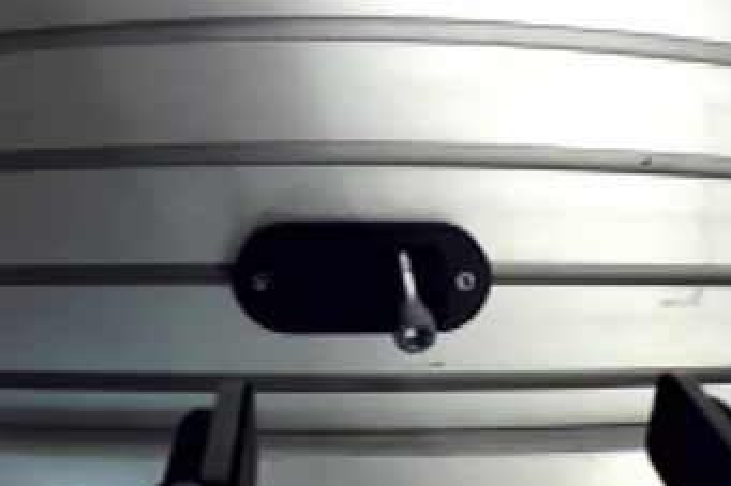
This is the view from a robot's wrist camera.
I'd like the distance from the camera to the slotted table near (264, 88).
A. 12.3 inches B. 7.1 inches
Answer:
A.
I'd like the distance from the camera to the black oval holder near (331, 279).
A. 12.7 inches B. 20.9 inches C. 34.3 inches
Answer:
A.
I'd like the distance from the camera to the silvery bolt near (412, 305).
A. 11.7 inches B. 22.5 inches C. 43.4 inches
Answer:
A.
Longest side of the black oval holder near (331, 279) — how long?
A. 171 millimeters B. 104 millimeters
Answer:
B.
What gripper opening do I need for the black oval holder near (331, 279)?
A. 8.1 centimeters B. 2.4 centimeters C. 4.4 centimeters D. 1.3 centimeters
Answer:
C.
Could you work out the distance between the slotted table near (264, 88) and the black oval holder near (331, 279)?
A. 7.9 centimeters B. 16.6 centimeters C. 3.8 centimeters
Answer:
A.
